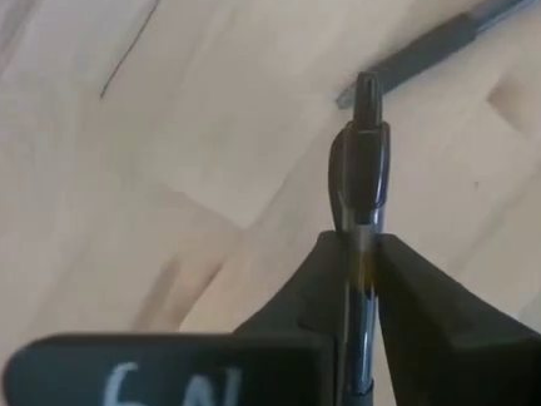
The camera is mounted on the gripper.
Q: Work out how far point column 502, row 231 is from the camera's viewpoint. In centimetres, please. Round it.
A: It's about 17 centimetres away.
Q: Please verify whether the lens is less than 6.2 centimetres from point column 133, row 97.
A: no
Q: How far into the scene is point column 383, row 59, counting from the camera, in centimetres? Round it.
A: Maybe 14 centimetres.
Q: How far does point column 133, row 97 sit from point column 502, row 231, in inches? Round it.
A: That's roughly 6 inches.
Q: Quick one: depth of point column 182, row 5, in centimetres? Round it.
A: Roughly 13 centimetres.
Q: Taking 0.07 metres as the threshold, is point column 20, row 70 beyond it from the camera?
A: yes
